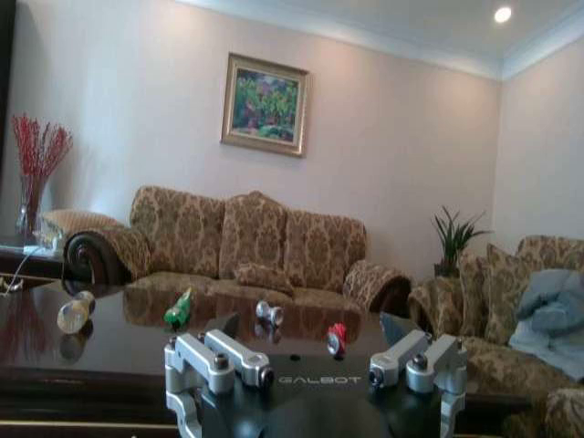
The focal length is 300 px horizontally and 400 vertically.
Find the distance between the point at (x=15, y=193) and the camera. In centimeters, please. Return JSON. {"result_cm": 256.4}
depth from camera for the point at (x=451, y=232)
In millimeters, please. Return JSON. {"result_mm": 3030}
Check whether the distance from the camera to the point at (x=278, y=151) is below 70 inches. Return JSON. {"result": false}
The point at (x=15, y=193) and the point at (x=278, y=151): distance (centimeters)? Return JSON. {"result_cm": 234.8}
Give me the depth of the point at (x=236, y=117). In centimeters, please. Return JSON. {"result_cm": 290.1}
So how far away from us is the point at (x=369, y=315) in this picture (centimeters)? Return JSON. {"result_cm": 168.5}
